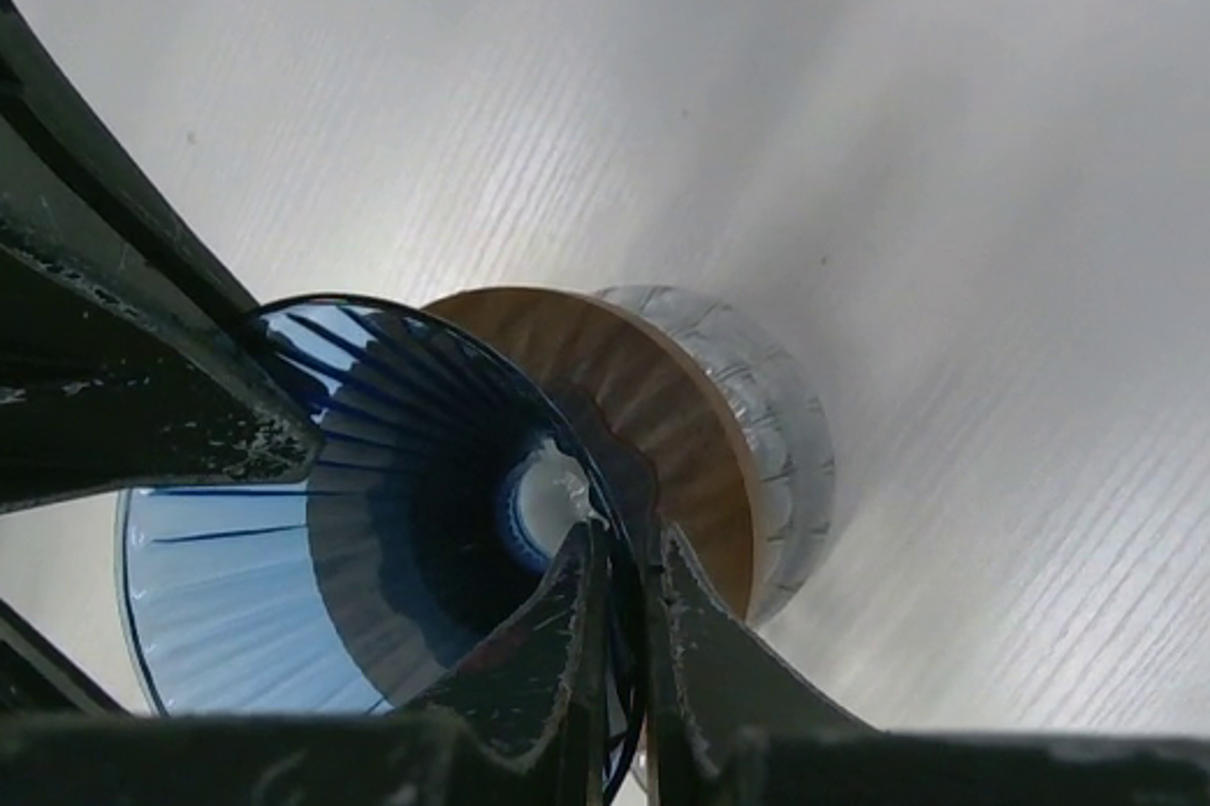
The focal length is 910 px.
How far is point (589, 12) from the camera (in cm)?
27.4
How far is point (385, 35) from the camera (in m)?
0.30
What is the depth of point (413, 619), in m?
0.19
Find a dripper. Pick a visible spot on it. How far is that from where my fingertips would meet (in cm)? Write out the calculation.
Where the fingertips would meet: pixel (635, 541), depth: about 14.9 cm
Dripper: pixel (378, 517), depth: about 18.0 cm
Ahead = object depth - fingertip depth = 18.0 - 14.9 = 3.1 cm
Right of the fingertips: about -5.2 cm
Down from the fingertips: about 0.0 cm
Straight-line distance = sqrt(ahead^2 + right^2 + down^2) = sqrt(3.1^2 + (-5.2)^2 + 0.0^2) = 6.1 cm
